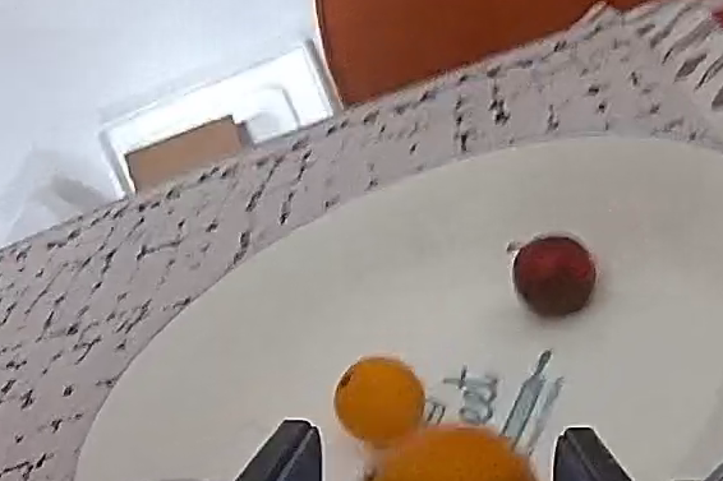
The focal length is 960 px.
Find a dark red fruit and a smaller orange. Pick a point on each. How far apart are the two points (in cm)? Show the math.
Dark red fruit: pixel (549, 269), depth ≈ 28.3 cm
Smaller orange: pixel (380, 397), depth ≈ 25.7 cm
Gap across the image ≈ 5.9 cm
Depth gap = 28.3 - 25.7 = 2.6 cm
Straight-line distance = sqrt(gap across the image^2 + depth gap^2) = sqrt(5.9^2 + 2.6^2) = 6.4 cm
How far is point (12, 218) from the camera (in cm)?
193.6
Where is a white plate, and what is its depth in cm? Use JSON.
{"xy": [692, 340], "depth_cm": 24.2}
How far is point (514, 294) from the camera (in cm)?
30.7
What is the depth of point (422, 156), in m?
0.451
